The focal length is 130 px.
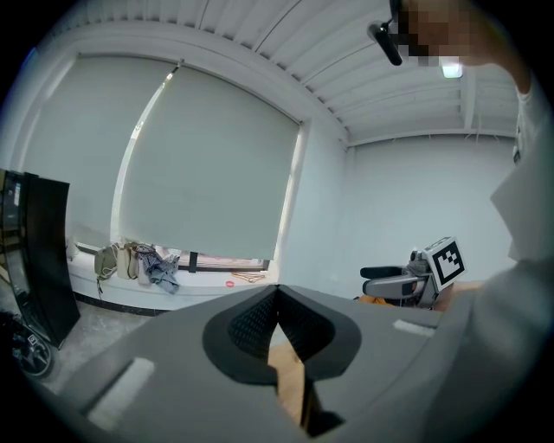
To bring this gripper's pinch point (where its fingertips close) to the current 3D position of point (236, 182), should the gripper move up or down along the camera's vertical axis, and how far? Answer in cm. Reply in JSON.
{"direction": "up", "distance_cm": 45.4}

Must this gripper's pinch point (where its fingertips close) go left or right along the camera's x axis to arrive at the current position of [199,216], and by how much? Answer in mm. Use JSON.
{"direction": "left", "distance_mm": 744}

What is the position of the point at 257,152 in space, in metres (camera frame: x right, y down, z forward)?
(-0.222, -0.770, 1.364)

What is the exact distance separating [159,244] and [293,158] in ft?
5.926

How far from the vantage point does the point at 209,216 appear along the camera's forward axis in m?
1.182

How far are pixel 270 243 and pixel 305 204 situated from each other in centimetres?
65.9

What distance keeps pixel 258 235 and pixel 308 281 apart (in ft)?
3.530

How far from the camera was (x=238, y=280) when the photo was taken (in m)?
1.290

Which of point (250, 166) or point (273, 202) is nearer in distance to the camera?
point (250, 166)

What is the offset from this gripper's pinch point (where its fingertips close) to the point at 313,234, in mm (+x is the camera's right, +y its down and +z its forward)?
(497, 143, 1644)

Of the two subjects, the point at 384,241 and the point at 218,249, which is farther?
the point at 384,241

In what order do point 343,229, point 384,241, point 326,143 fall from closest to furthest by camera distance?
point 384,241 < point 326,143 < point 343,229

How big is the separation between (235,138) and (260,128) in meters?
0.351

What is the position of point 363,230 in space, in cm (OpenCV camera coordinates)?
(130.0, 14.9, 176.1)

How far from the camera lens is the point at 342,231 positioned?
6.632ft

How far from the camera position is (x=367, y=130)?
169.8cm

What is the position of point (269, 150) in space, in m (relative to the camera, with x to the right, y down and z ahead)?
(-0.090, -0.835, 1.443)

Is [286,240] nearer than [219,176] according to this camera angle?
No

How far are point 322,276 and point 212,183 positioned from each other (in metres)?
2.087

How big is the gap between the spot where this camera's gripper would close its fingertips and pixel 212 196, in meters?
1.269

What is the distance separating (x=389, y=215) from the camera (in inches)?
58.42

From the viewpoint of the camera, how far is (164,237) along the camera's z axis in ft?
3.179

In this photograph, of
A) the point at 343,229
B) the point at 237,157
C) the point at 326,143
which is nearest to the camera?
the point at 237,157

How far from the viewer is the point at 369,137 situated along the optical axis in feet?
5.503

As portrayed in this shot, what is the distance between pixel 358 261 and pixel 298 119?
2289 mm

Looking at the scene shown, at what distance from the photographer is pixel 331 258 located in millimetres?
2071

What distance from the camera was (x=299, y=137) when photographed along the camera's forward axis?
5.405 feet
